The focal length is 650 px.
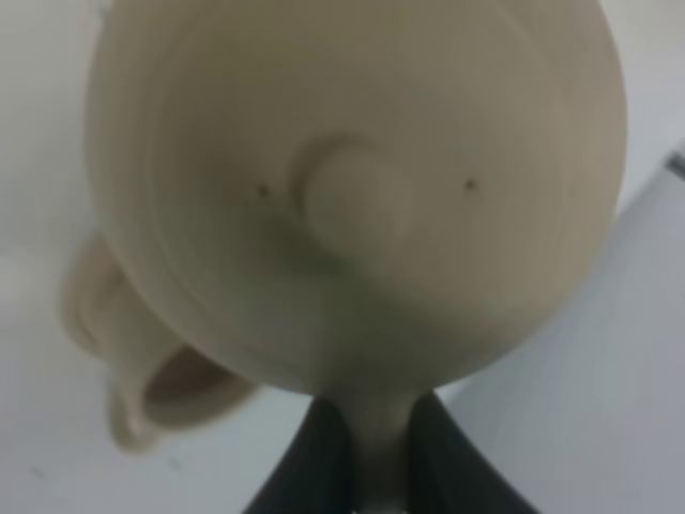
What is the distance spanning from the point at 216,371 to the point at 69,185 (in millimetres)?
95

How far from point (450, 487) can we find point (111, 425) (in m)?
0.222

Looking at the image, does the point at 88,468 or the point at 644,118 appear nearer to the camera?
the point at 88,468

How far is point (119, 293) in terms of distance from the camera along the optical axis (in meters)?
0.217

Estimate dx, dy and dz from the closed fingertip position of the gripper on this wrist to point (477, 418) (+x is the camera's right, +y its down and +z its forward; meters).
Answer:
(0.113, 0.109, 0.448)

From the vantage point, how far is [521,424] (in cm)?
55.5

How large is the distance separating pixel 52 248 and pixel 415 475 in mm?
147

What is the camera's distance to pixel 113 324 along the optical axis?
21.9cm

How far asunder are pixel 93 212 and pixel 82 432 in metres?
0.109

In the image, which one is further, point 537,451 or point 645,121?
point 537,451

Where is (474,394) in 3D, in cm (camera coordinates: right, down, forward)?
(11.1, 11.7, 56.0)

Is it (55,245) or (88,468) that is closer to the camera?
(55,245)

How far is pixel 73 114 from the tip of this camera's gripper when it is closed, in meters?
0.117

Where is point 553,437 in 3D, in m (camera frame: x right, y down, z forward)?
(0.172, 0.148, 0.542)

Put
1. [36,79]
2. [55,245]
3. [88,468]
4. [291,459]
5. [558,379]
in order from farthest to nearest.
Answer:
[558,379] > [88,468] > [55,245] > [36,79] > [291,459]

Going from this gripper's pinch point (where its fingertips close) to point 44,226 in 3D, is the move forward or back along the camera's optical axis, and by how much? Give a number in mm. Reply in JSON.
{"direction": "forward", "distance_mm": 75}

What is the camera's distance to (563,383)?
0.544 m

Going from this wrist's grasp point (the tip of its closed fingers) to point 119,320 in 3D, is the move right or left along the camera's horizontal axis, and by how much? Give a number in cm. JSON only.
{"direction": "left", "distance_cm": 7.8}

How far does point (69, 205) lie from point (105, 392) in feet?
0.307

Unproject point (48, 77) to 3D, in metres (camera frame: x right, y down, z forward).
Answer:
(-0.075, -0.046, 0.167)

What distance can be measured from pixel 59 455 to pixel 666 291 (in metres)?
0.446

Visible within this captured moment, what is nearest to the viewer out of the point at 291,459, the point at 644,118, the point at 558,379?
the point at 291,459

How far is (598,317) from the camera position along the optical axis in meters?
0.532

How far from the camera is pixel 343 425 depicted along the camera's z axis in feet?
0.339

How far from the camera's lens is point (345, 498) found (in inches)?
3.94

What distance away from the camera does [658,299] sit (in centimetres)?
51.5

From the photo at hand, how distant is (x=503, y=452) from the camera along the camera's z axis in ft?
1.844
